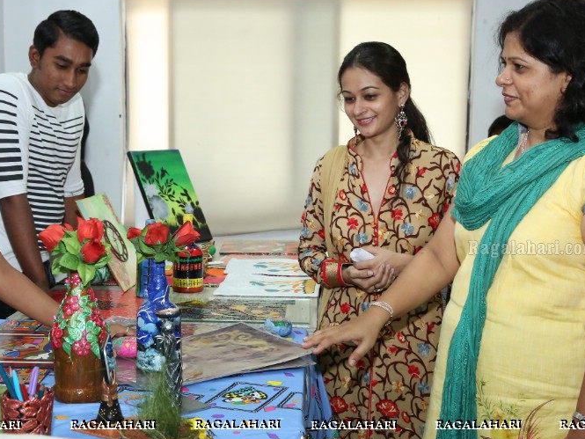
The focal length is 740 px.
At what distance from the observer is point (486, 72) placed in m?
4.06

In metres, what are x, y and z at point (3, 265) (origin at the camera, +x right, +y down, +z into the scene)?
(-0.73, 0.12, 1.83)

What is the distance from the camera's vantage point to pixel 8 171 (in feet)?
7.66

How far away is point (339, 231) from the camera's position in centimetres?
236

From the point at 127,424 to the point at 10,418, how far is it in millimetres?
185

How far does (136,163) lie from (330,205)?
936 mm

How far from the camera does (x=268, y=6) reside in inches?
160

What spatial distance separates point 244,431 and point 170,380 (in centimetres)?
17

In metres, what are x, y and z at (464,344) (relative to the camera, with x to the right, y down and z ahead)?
(0.36, 0.27, 1.59)

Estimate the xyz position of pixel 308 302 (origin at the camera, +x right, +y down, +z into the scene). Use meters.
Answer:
(0.05, 0.26, 2.29)

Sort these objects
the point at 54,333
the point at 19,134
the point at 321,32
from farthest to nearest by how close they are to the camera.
the point at 321,32 → the point at 19,134 → the point at 54,333

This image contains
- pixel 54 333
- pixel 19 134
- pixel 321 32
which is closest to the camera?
pixel 54 333

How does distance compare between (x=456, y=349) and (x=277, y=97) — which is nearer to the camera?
(x=456, y=349)

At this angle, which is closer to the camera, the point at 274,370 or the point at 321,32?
the point at 274,370

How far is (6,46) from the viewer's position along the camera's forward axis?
4006 millimetres

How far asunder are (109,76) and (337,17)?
131cm

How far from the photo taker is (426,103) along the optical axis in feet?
13.6

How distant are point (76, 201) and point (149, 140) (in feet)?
5.03

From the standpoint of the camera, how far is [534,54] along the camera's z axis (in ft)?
4.85

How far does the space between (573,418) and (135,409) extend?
84cm

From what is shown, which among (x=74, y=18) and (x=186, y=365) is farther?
(x=74, y=18)

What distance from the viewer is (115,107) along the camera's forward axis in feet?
13.4

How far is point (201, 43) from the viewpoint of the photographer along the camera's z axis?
13.5 ft
